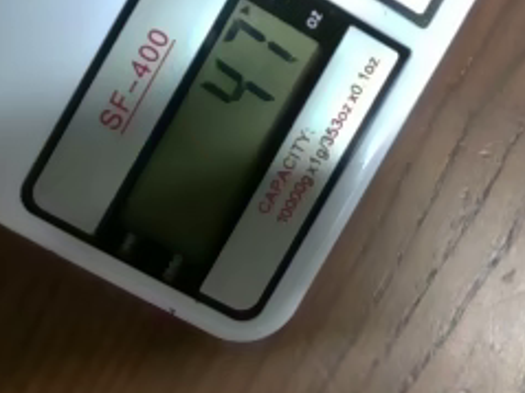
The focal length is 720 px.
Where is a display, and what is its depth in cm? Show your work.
Location: (187, 198)
Edge pixels: (160, 245), (282, 21)
Apparent size = sqrt((282 - 160)**2 + (245 - 21)**2) = 255 px
Actual size ~ 5.3 cm
Depth = focal length * actual size / apparent size = 720 * 5.3 / 255 = 15.0 cm
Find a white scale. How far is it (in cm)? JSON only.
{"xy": [148, 84], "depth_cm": 14.5}
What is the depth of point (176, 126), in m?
0.146
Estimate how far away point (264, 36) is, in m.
0.147
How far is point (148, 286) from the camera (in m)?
0.148
